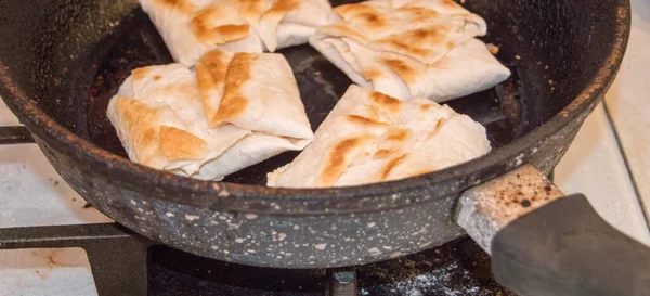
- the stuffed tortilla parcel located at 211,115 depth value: 572 millimetres
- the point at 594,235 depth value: 452 millimetres
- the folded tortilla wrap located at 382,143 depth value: 553 millimetres
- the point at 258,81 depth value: 587 millimetres
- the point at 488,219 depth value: 459 millimetres
